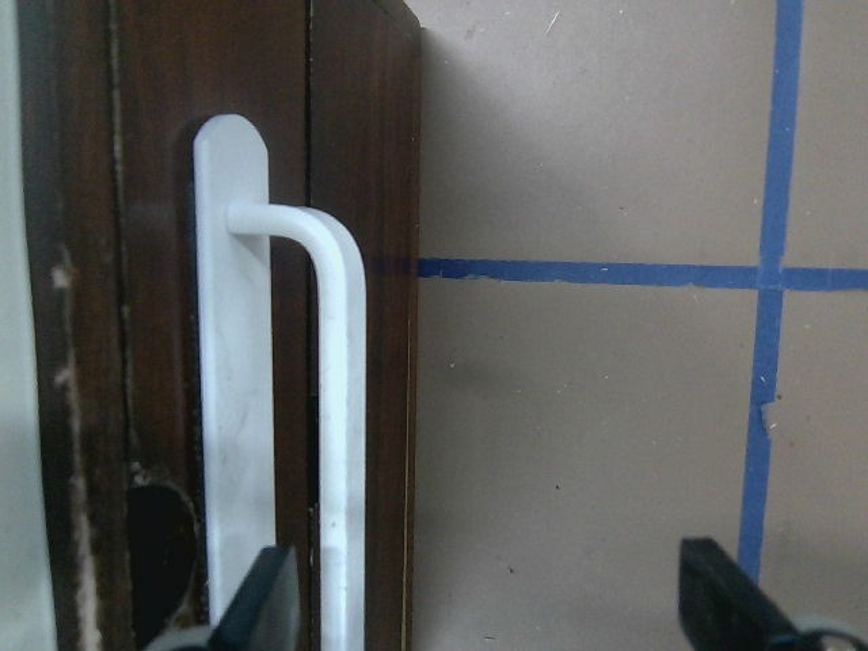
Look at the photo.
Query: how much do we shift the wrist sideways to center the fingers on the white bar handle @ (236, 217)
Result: Looks like 5.9 cm to the left.
